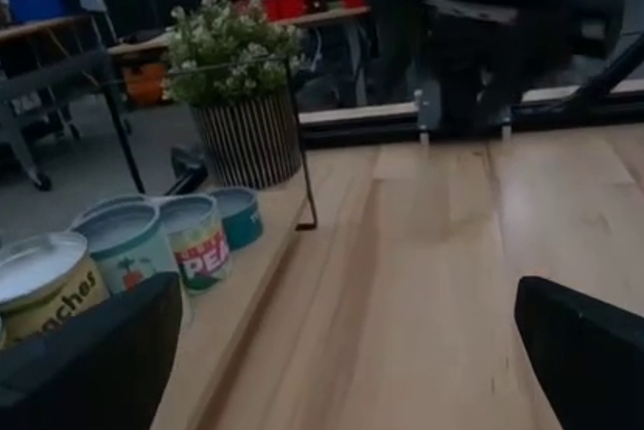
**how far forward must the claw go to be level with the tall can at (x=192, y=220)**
Around 267 millimetres forward.

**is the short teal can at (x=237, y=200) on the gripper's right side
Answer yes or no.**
No

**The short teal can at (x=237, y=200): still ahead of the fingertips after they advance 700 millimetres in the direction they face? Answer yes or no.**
No

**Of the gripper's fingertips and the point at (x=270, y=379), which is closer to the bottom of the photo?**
The point at (x=270, y=379) is closer to the bottom edge than the gripper's fingertips.

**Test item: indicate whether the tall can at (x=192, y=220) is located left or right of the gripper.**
Left, that's it.

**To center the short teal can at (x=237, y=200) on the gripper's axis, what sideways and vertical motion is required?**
The gripper should go 82 millimetres left and 90 millimetres down.

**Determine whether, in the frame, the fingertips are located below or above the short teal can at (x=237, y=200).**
In the frame, the fingertips are below the short teal can at (x=237, y=200).

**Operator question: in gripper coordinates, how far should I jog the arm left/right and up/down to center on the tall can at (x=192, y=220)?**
In the gripper's frame, pointing the fingers straight at the tall can at (x=192, y=220) calls for a shift of 105 millimetres left and 81 millimetres down.

